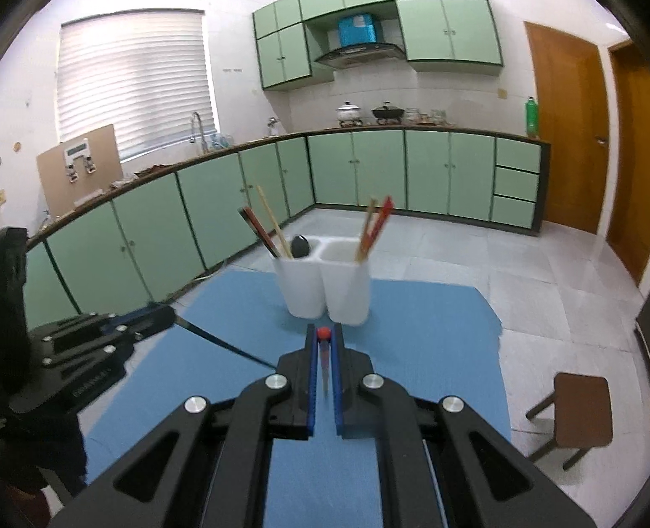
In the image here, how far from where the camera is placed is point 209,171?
1446 mm

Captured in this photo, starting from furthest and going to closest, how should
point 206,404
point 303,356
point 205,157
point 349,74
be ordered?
1. point 349,74
2. point 205,157
3. point 303,356
4. point 206,404

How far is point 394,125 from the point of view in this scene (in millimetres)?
1799

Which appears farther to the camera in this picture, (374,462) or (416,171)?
(416,171)

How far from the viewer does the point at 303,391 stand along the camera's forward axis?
0.246 ft

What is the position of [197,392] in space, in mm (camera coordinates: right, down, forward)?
(-186, 188, 311)

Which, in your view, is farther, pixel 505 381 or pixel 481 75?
pixel 481 75

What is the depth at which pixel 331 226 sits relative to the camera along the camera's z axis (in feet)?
6.902

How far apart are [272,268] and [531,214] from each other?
1995 millimetres

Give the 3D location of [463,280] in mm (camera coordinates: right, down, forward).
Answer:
(765, 87, 1275)

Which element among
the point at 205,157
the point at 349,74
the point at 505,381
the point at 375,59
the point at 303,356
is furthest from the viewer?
the point at 349,74

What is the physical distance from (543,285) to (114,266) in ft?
7.874

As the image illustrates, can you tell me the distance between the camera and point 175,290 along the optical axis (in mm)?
1410

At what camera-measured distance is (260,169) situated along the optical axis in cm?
181.6

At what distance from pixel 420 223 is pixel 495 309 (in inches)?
43.15

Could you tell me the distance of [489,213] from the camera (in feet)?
5.662

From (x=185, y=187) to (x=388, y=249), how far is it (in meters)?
1.351

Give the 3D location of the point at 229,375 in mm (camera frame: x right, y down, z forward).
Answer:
(-143, 165, 340)

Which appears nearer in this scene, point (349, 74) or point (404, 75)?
point (404, 75)

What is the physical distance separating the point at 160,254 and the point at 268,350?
1.268 m

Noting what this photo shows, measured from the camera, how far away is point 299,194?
2.322m

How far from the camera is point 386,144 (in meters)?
1.905

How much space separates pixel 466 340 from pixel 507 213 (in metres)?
1.847
